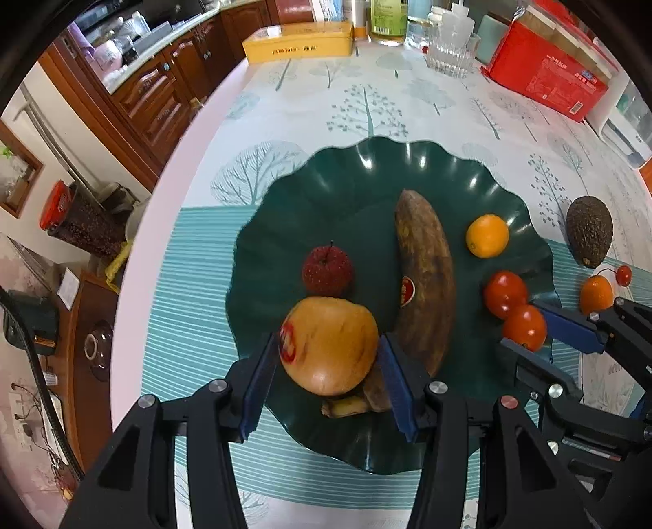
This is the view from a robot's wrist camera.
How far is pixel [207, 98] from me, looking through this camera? around 108.2 cm
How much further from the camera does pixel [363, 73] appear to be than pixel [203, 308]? around 8.9 cm
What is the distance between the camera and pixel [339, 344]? around 10.3 cm
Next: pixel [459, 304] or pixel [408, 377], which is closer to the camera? pixel [408, 377]
